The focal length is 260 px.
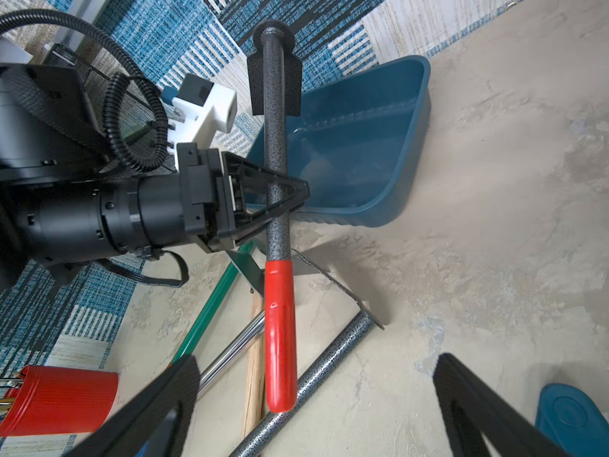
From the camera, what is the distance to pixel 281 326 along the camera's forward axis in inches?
8.68

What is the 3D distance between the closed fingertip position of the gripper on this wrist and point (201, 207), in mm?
136

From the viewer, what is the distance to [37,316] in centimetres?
65.1

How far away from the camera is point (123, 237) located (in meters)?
0.193

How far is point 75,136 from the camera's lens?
0.560 feet

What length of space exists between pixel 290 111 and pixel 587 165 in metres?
0.317

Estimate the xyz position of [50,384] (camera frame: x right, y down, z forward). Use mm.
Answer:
(-483, 277, 511)

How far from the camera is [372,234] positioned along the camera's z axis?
360 millimetres

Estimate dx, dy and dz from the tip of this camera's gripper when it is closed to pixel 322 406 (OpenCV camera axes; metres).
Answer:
(0.017, 0.143, 0.203)

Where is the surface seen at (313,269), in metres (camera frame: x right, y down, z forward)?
(0.015, 0.058, 0.396)

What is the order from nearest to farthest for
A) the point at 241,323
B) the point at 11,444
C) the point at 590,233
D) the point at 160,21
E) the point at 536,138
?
the point at 590,233
the point at 536,138
the point at 241,323
the point at 160,21
the point at 11,444

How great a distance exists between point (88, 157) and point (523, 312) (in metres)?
0.368

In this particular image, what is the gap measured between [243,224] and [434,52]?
19.17 inches

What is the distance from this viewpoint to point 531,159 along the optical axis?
0.900ft

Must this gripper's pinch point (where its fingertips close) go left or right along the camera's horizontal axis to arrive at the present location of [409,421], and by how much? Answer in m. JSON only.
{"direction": "right", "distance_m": 0.096}

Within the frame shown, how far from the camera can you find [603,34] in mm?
285

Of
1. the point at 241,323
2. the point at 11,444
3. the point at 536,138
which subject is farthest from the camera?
the point at 11,444

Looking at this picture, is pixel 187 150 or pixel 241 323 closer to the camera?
pixel 187 150

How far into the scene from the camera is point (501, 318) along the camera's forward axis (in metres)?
0.231

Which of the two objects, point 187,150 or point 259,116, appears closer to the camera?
point 187,150

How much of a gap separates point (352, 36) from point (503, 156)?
1.120ft

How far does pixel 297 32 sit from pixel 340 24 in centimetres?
8.0

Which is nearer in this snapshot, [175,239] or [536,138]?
[175,239]

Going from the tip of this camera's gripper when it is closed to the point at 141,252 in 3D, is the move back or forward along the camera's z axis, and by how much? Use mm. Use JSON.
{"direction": "forward", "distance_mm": 107}

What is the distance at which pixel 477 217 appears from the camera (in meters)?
0.282

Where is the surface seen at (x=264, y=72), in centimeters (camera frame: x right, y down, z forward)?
(-4.1, -15.2, 27.0)

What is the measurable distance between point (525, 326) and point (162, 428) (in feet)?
0.909
